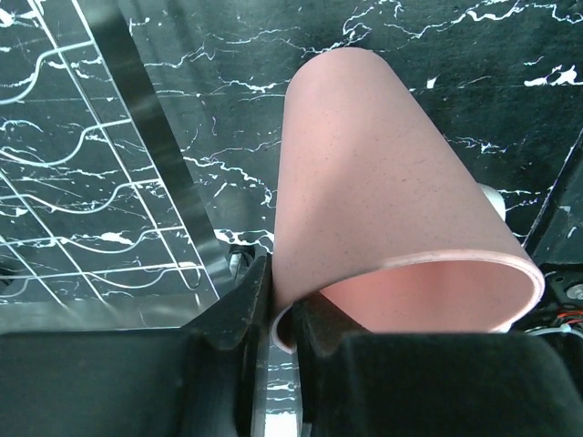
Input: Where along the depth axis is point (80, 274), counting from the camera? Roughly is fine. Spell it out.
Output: three hundred fifty-four millimetres
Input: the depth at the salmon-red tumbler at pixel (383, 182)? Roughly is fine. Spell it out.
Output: one hundred four millimetres
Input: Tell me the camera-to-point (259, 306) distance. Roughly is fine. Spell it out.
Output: ninety-six millimetres
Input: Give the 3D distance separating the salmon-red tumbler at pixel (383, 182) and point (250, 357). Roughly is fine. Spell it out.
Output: sixty millimetres
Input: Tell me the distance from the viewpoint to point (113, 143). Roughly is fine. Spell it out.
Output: two hundred fifty-one millimetres
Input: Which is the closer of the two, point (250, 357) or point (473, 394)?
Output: point (473, 394)
